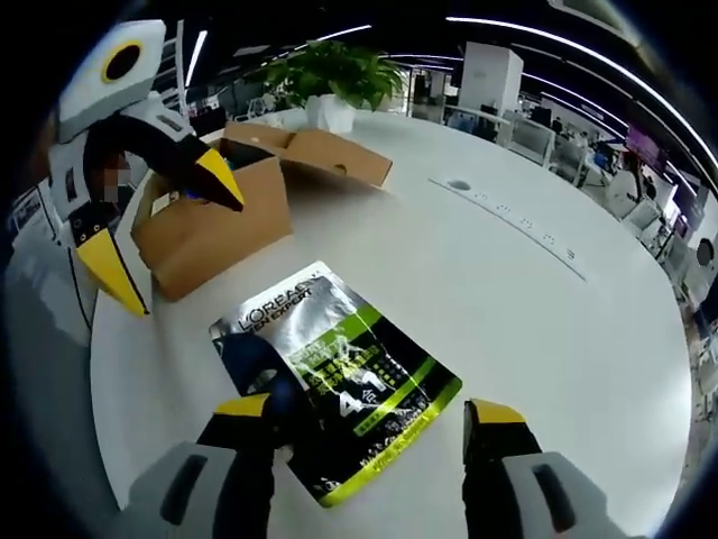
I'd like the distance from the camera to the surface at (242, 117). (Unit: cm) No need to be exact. 350 cm
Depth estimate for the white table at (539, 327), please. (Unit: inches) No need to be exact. 7 in
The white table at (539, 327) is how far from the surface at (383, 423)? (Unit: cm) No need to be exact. 16 cm
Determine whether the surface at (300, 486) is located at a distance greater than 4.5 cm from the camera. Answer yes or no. yes
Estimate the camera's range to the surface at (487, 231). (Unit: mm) 265 mm
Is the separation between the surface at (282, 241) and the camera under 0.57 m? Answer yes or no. yes
